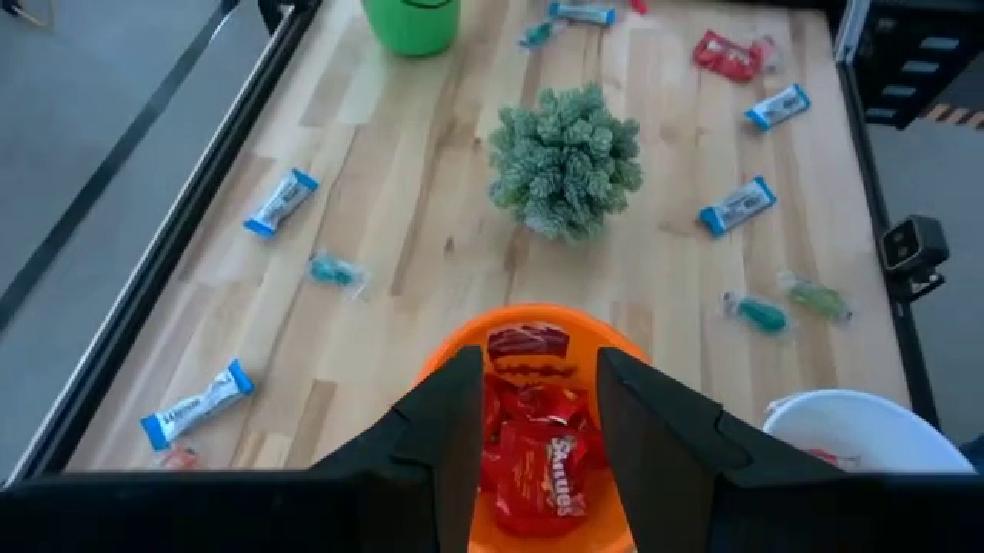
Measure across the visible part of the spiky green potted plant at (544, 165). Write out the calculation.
Real span ≈ 12.7 cm
Opposite edges: (495, 170), (634, 158)
Apparent span = √((634 − 495)² + (170 − 158)²) = 140 px
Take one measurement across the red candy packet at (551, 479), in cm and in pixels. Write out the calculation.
Real span ≈ 6.1 cm
Opposite edges: (498, 478), (583, 481)
Apparent span = √((583 − 498)² + (481 − 478)²) = 85 px
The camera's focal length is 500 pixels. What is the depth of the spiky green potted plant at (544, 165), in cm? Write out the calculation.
Distance from the camera = focal length × real span ÷ apparent span = 500 × 12.7 ÷ 140 = 45.4 cm
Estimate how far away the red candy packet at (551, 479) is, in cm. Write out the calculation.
Distance from the camera = focal length × real span ÷ apparent span = 500 × 6.1 ÷ 85 = 35.9 cm
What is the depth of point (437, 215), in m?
0.542
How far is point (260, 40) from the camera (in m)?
1.958
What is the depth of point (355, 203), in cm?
55.0
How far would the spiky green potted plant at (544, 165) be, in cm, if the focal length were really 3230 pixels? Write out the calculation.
Distance from the camera = focal length × real span ÷ apparent span = 3230 × 12.7 ÷ 140 = 293.0 cm
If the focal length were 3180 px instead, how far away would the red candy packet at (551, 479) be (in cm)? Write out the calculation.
Distance from the camera = focal length × real span ÷ apparent span = 3180 × 6.1 ÷ 85 = 228.2 cm
